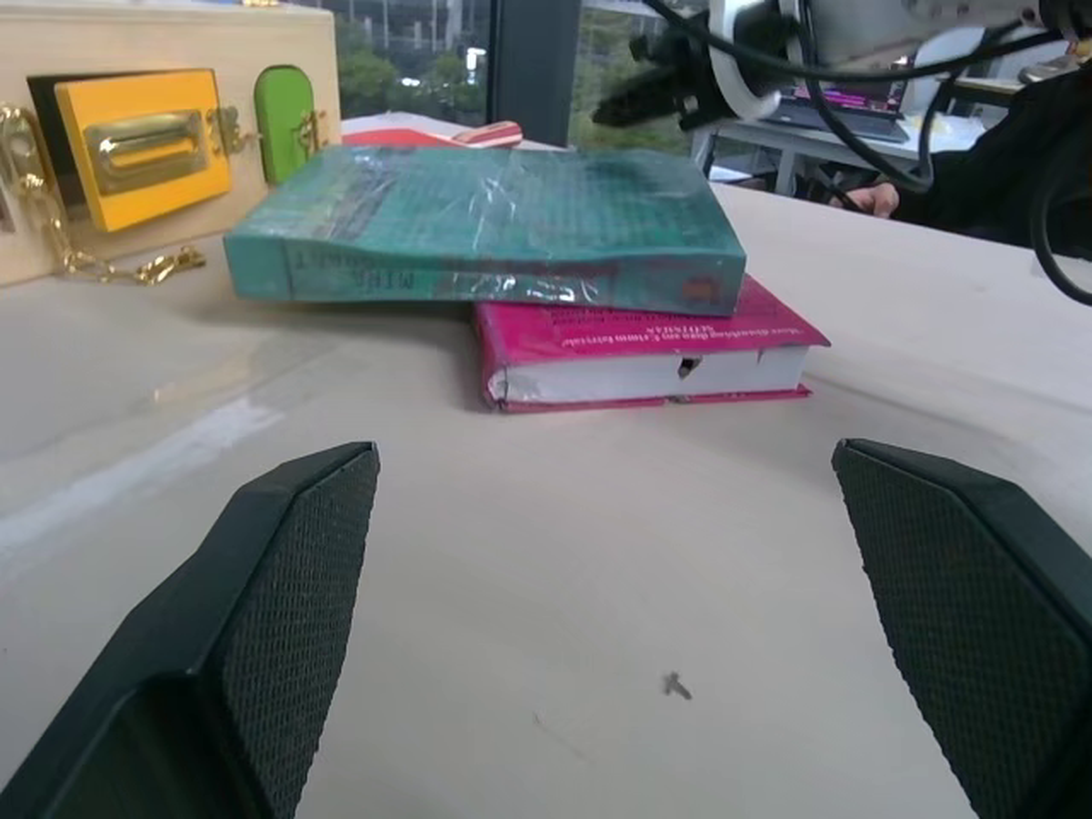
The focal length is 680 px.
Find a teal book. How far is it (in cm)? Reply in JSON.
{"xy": [611, 229], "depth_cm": 33.1}
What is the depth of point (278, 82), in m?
0.411
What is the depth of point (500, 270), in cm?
30.4
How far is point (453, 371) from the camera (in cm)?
30.8
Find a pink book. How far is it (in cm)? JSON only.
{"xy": [551, 357], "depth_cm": 27.9}
